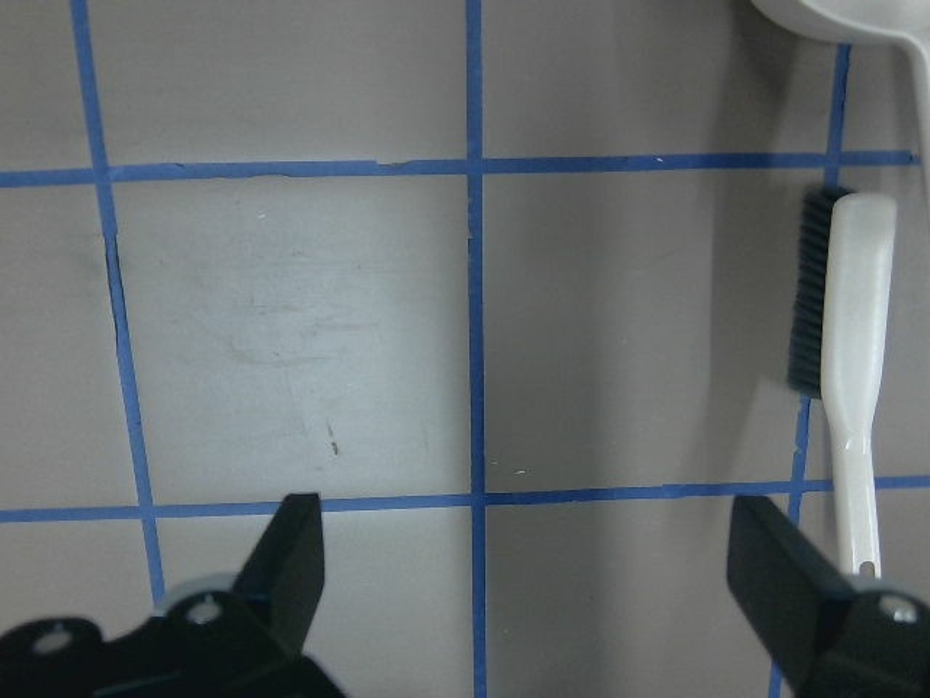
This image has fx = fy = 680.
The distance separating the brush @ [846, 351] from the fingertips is 347 mm.
